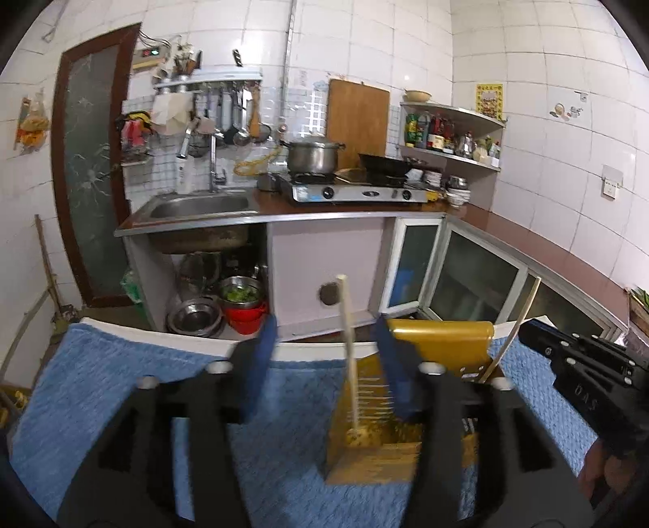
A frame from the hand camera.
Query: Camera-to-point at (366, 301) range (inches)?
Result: 55.8
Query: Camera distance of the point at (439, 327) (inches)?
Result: 7.1
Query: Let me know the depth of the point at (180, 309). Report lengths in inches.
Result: 44.0
